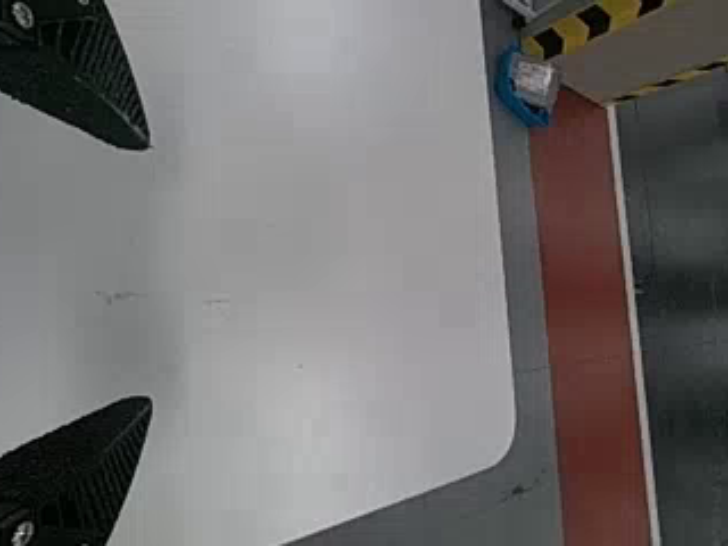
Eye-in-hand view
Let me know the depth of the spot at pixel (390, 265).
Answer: around 35.6 cm
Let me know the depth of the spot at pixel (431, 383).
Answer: around 37.1 cm
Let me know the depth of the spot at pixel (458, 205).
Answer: around 41.5 cm
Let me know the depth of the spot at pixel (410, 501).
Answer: around 143.5 cm
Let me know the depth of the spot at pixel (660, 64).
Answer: around 227.4 cm
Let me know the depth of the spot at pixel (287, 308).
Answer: around 29.6 cm
